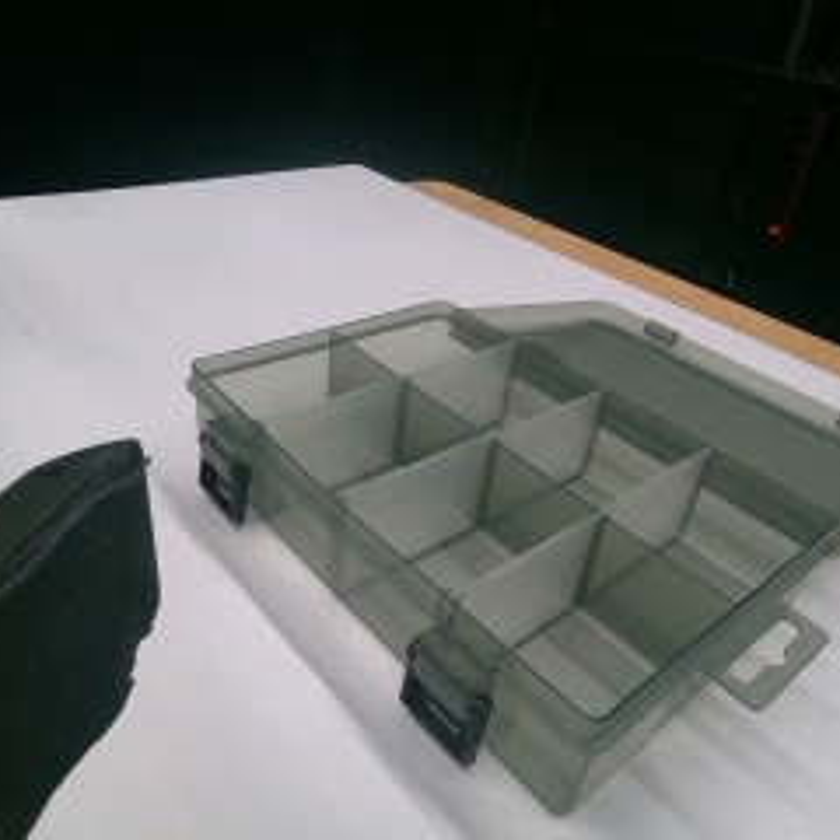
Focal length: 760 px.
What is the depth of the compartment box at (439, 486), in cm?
24.6
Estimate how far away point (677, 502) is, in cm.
27.0
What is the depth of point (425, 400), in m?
0.29
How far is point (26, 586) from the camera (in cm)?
6.3
